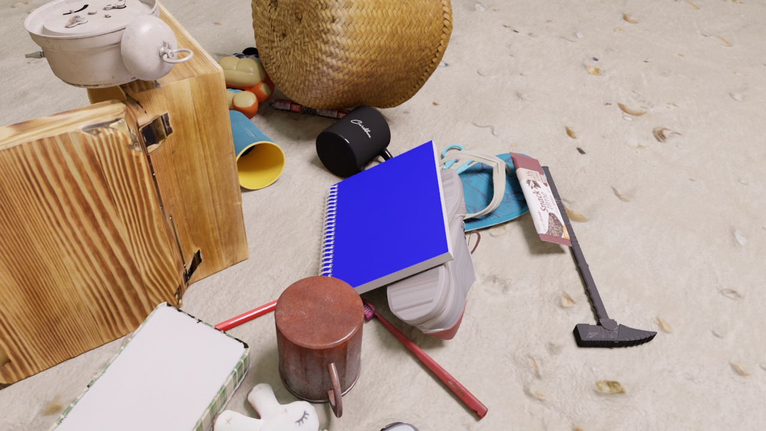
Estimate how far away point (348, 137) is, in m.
0.787
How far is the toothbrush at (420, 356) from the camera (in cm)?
61.0
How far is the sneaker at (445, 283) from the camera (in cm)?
67.4
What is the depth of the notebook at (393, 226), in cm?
68.9
